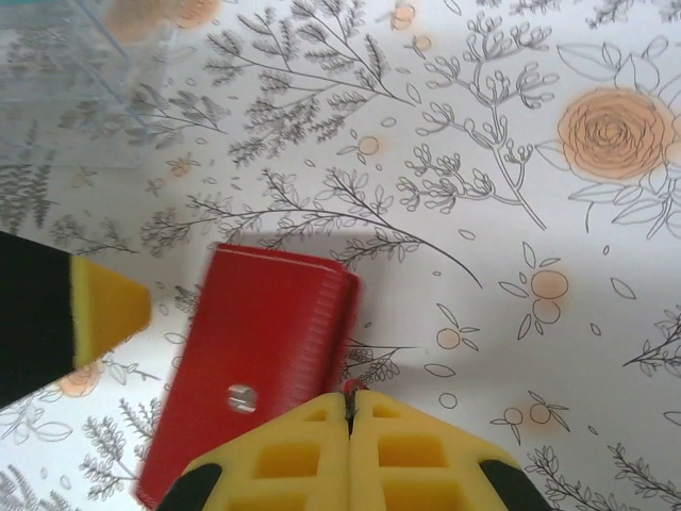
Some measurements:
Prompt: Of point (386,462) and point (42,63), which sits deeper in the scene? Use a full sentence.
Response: Out of point (386,462) and point (42,63), the one further from the camera is point (42,63).

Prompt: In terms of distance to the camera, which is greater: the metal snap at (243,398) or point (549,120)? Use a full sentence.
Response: Given the metal snap at (243,398) and point (549,120), the farther one from the lens is point (549,120).

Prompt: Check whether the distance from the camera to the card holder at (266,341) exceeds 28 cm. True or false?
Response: False

